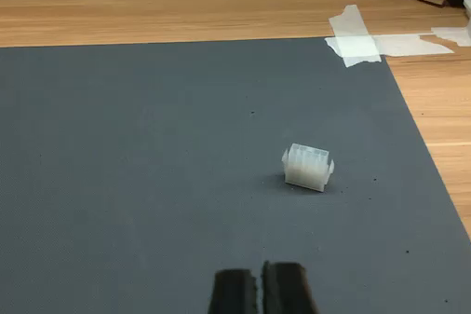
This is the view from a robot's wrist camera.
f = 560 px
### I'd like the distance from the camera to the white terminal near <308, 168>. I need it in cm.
Close to 33.6 cm.

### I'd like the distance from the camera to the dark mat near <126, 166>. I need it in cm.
Close to 36.3 cm.

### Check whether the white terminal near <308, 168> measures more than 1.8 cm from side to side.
yes

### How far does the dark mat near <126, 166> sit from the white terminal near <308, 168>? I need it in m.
roughly 0.117 m

